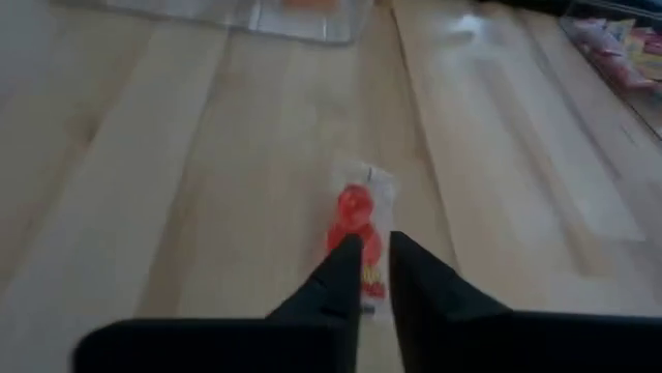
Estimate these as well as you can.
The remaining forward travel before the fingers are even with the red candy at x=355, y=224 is 48 mm.
